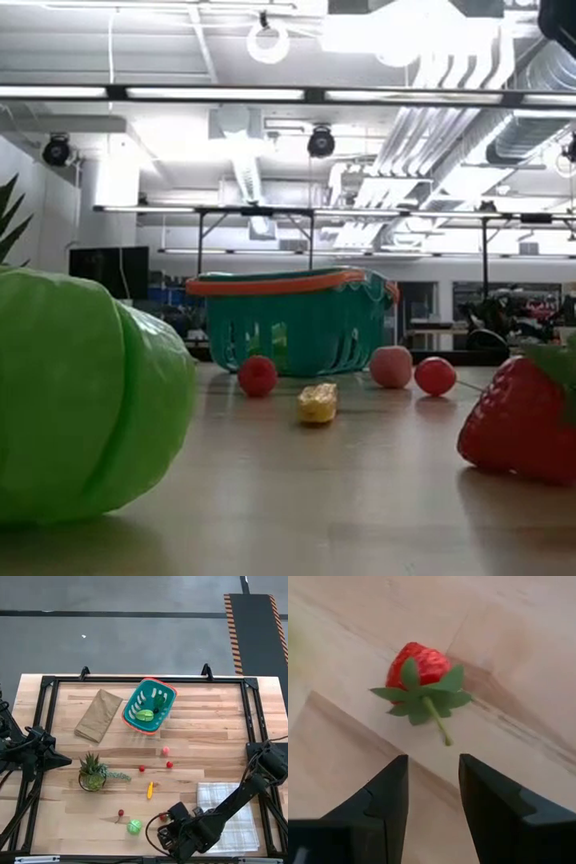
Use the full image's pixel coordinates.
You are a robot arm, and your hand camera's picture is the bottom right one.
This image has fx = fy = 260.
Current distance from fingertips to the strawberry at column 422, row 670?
0.040 meters

